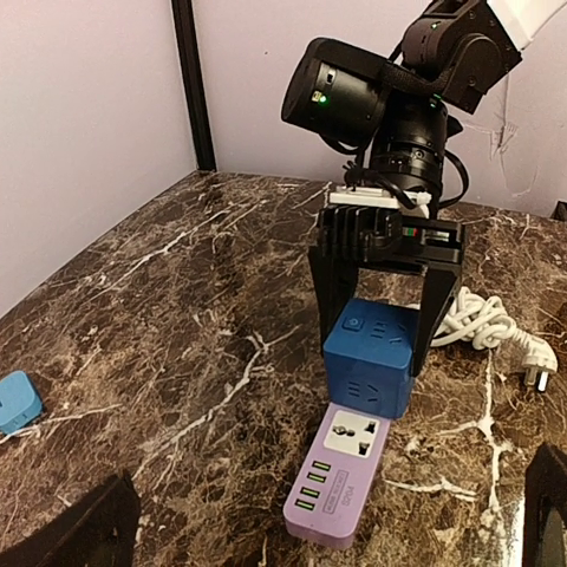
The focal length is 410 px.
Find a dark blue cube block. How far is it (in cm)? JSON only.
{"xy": [369, 343], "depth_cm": 26.4}
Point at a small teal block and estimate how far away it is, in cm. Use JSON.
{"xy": [14, 402], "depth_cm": 32.7}
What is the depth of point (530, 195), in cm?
63.1
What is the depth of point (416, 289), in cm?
44.9
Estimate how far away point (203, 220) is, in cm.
62.3
